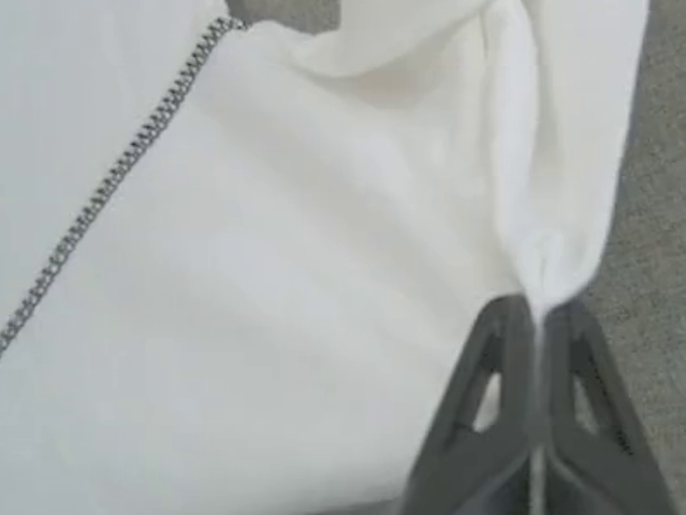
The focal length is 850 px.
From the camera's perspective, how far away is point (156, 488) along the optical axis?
0.19 m

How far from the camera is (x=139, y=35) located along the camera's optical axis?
253 mm

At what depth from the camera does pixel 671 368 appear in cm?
14.5

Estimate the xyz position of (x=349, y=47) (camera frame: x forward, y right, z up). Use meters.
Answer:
(0.186, 0.002, 0.045)

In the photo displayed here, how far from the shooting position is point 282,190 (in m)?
0.20

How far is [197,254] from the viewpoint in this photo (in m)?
0.21

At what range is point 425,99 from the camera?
0.572 ft

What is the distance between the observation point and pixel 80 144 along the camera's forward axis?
25.1cm

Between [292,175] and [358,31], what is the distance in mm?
35

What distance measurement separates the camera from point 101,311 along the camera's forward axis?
219mm

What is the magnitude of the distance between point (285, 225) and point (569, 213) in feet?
0.24

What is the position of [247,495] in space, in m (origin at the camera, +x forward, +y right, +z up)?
(0.177, -0.018, -0.047)

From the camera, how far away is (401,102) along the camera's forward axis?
18.0cm

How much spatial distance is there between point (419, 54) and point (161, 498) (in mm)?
107

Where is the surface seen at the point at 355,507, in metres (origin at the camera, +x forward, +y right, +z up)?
(0.167, 0.003, -0.048)
